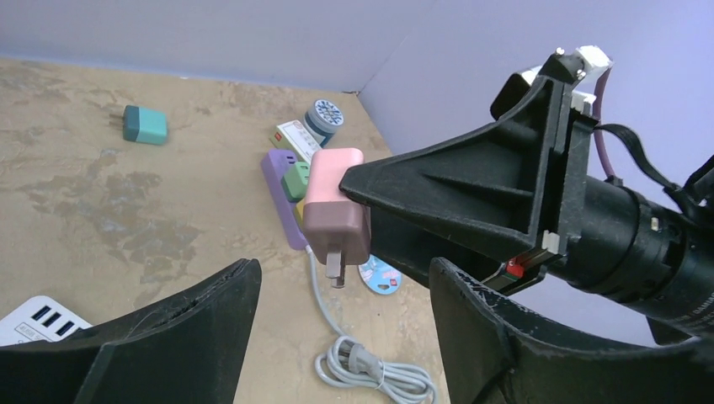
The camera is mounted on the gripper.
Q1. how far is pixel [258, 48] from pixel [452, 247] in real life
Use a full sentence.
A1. The distance from pixel [452, 247] to pixel [258, 48] is 55.7 centimetres.

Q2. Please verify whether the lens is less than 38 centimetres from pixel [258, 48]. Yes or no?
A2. no

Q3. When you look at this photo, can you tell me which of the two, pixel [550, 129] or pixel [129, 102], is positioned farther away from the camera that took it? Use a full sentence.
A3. Out of pixel [550, 129] and pixel [129, 102], the one further from the camera is pixel [129, 102].

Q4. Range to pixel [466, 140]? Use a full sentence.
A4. Seen from the camera, pixel [466, 140] lies at a depth of 16.5 centimetres.

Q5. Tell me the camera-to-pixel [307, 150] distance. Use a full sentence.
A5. Pixel [307, 150] appears at a camera distance of 60.1 centimetres.

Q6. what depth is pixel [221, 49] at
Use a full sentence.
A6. The depth of pixel [221, 49] is 57.5 centimetres.

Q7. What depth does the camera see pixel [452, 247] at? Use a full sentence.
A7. In camera coordinates, pixel [452, 247] has a depth of 19.6 centimetres.

